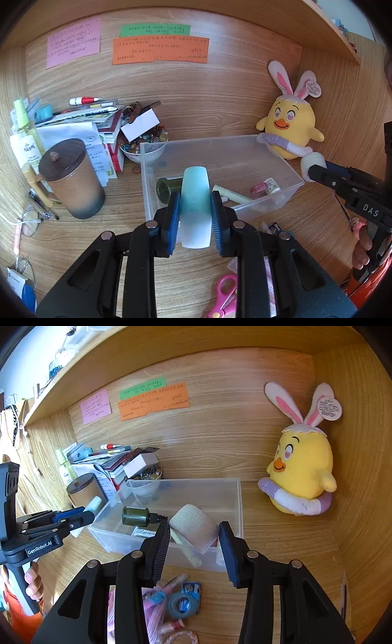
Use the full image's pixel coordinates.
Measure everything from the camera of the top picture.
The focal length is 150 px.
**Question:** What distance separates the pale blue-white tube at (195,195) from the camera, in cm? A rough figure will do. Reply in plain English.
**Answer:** The pale blue-white tube at (195,195) appears at a camera distance of 11 cm.

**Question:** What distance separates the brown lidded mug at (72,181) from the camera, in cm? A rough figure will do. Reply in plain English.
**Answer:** The brown lidded mug at (72,181) appears at a camera distance of 15 cm.

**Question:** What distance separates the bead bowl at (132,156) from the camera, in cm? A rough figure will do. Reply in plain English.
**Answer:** The bead bowl at (132,156) appears at a camera distance of 28 cm.

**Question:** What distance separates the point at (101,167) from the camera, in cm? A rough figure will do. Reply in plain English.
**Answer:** The point at (101,167) appears at a camera distance of 25 cm.

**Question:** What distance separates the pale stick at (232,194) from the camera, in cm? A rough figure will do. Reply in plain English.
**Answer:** The pale stick at (232,194) appears at a camera distance of 26 cm.

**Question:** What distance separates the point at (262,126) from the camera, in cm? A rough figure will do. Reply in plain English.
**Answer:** The point at (262,126) appears at a camera distance of 42 cm.

